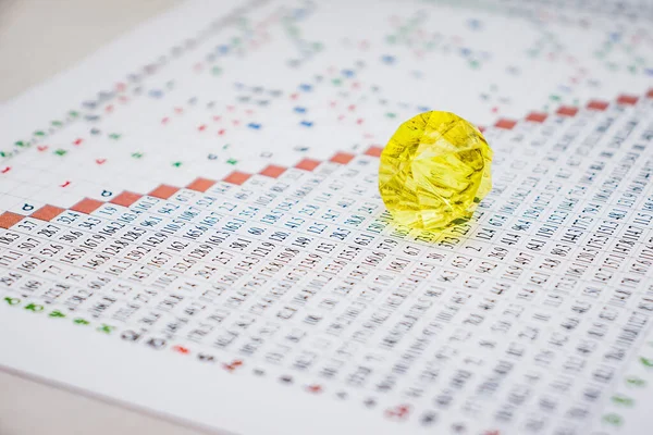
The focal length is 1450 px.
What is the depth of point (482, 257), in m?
0.239
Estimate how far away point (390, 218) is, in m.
0.251
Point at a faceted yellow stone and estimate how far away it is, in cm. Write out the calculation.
Location: (434, 171)
Opposite edges: (402, 223), (466, 121)
Size in pixels = √((466 − 402)² + (223 − 121)²) = 120 px
True size ≈ 2.0 cm
Depth = focal length × true size ÷ size in pixels = 1450 × 2.0 ÷ 120 = 24.2 cm
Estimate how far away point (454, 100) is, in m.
0.299
